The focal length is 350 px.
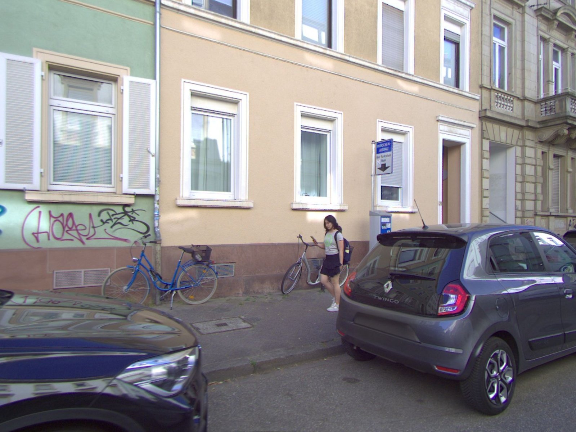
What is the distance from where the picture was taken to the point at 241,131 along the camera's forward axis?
6895 mm

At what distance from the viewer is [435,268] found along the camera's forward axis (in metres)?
3.14

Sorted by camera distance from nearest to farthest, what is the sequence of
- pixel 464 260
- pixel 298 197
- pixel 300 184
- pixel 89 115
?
pixel 464 260 → pixel 89 115 → pixel 298 197 → pixel 300 184

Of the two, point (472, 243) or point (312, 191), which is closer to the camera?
point (472, 243)

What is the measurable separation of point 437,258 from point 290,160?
4.66m

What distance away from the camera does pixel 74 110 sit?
5.58 m

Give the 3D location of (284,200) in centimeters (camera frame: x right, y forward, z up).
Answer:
(-8, 743, 31)

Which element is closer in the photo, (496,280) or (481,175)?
(496,280)

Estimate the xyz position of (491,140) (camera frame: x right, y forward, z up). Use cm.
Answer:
(658, 1191, 236)

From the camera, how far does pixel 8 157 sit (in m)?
4.86

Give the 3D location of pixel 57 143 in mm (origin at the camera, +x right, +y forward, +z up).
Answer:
(-3659, 5440, 1102)

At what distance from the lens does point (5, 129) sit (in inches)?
191

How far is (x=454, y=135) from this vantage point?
10586 mm

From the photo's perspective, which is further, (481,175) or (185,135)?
(481,175)

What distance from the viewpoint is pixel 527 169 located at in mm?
12621

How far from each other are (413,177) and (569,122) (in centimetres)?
701

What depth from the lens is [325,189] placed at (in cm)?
834

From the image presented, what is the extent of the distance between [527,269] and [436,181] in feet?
23.0

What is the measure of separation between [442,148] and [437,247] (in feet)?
31.0

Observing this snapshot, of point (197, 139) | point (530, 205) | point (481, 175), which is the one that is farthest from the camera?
point (530, 205)

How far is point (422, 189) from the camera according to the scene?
986cm

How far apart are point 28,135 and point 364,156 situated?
21.8ft

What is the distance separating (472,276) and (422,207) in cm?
703
